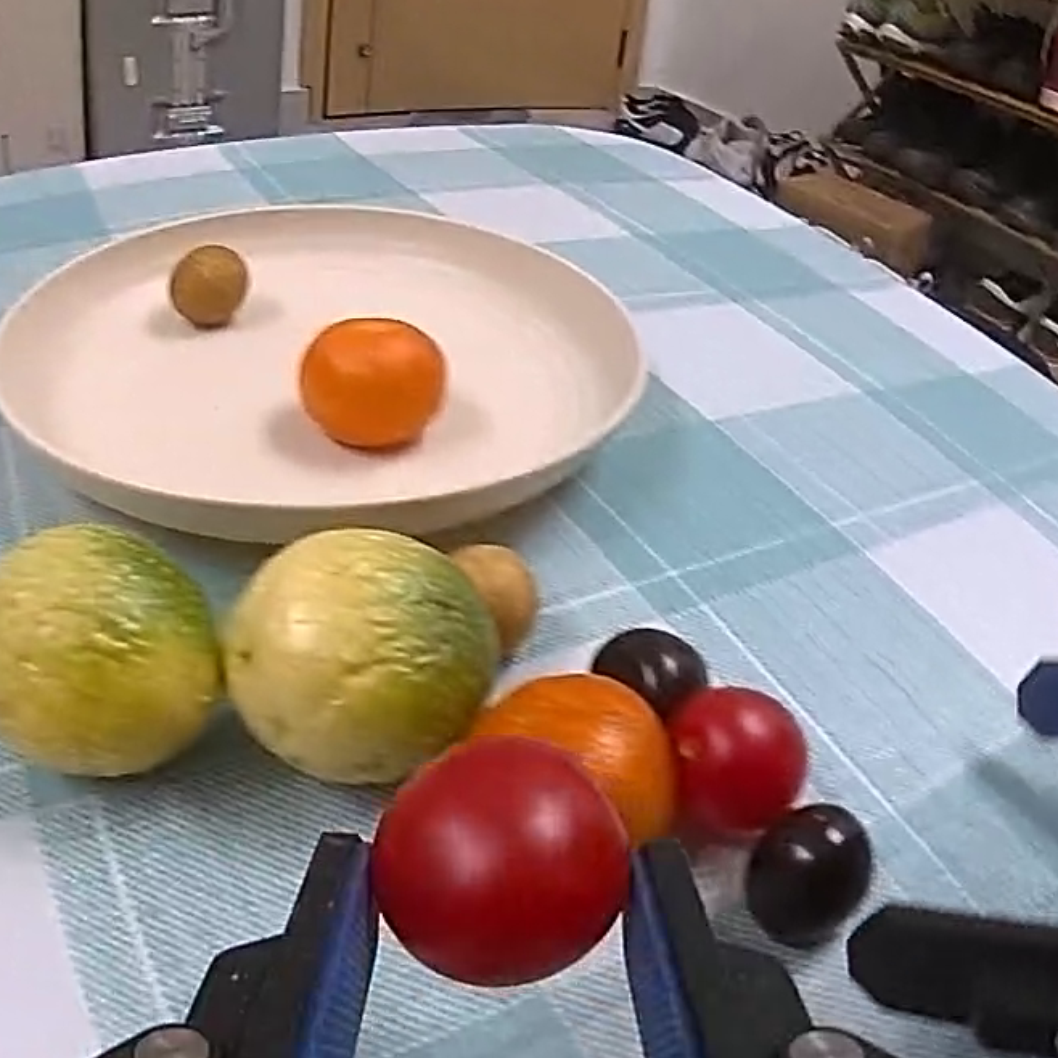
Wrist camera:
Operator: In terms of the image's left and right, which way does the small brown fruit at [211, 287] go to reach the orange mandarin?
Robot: right
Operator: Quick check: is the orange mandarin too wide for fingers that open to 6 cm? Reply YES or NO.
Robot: NO
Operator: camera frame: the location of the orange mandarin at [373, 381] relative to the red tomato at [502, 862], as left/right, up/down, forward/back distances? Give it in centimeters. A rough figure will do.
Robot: left: 4, up: 10, forward: 19
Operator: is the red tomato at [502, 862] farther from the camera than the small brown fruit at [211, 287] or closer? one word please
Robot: closer
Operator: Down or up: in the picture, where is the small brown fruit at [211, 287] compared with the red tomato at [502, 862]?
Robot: up
